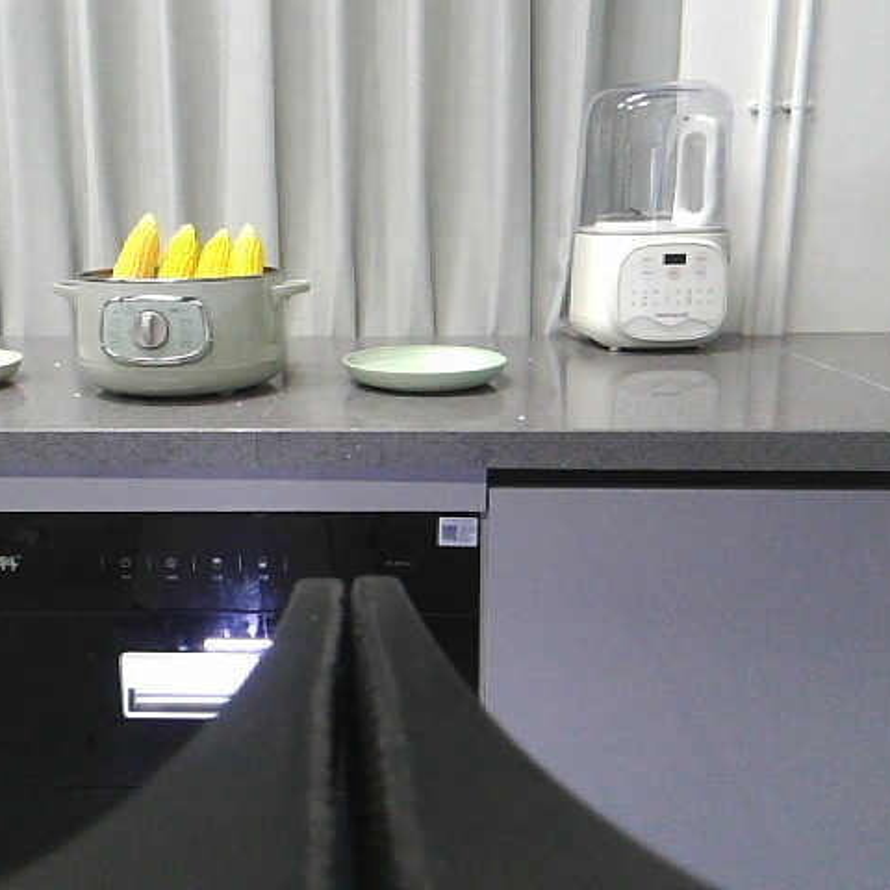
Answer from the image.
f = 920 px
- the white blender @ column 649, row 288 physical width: 21 centimeters
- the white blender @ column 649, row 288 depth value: 126 centimeters
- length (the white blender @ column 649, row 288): 36 centimeters
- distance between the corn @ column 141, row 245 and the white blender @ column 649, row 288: 67 centimeters
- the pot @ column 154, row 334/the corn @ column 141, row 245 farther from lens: The corn
